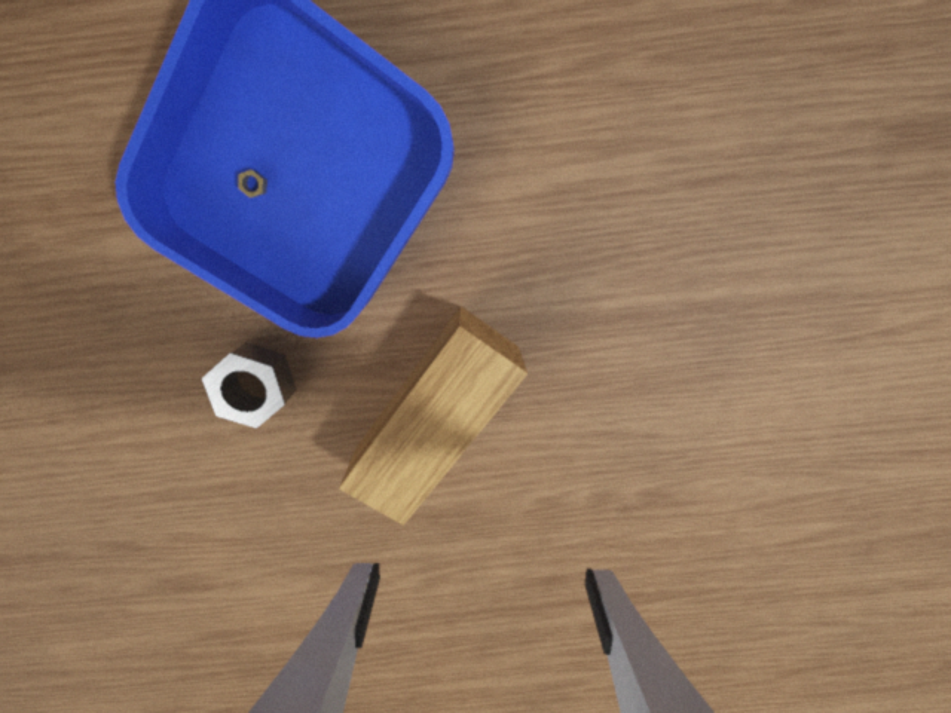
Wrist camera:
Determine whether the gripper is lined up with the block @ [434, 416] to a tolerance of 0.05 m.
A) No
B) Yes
B
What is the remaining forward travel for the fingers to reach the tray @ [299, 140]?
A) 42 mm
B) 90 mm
B
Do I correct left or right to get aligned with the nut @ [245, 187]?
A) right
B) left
B
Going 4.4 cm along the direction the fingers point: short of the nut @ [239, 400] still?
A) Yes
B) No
A
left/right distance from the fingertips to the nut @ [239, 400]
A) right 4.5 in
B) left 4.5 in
B
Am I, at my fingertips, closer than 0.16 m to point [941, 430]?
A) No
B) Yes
A
